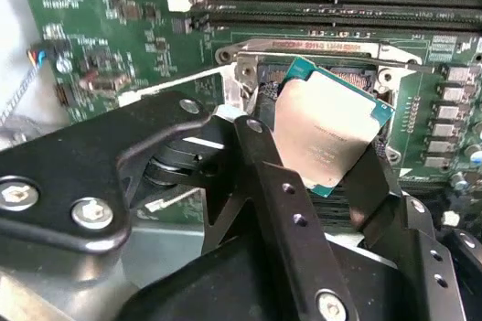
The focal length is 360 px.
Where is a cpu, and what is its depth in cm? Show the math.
Pixel: (327, 132)
Edge pixels: (275, 104), (361, 155)
Size in pixels = sqrt((361 - 275)^2 + (155 - 104)^2) = 100 px
Real size ≈ 4.1 cm
Distance from the camera = focal length * real size / size in pixels = 360 * 4.1 / 100 = 14.8 cm
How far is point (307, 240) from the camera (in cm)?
7.4
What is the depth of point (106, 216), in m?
0.062
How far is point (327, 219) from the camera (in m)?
0.236
